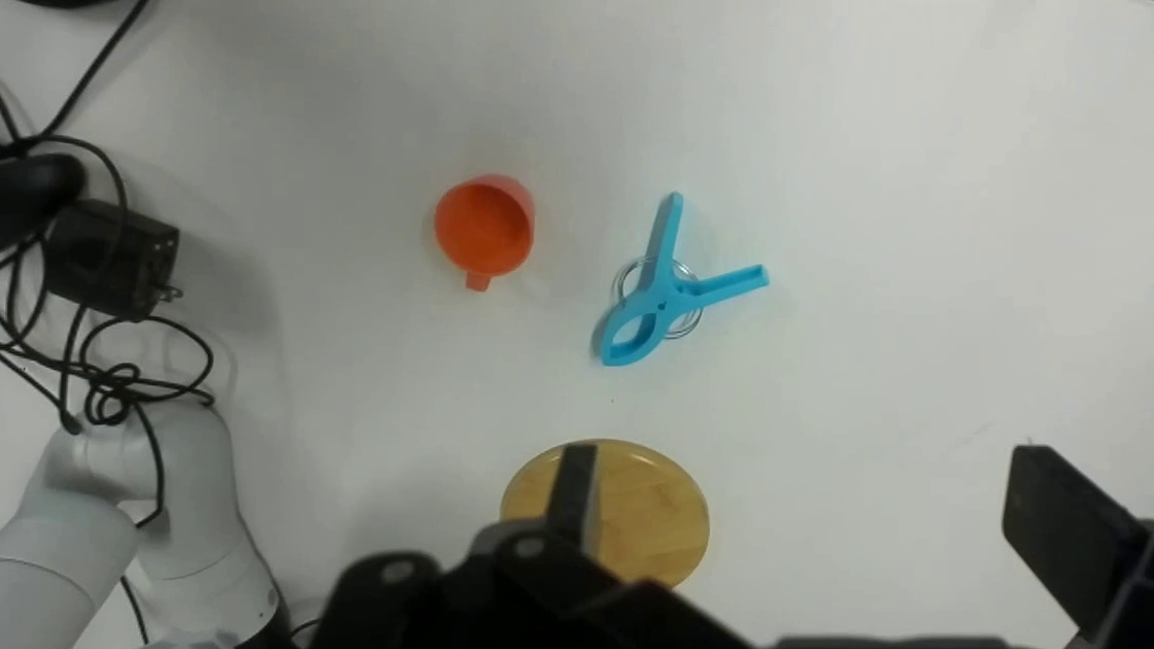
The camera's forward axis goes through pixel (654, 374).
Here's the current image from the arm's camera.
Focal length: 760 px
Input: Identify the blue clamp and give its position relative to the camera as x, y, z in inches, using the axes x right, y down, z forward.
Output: (0.4, -1.9, 18.9)
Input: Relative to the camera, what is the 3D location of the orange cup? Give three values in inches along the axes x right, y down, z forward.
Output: (-3.8, -3.8, 17.3)
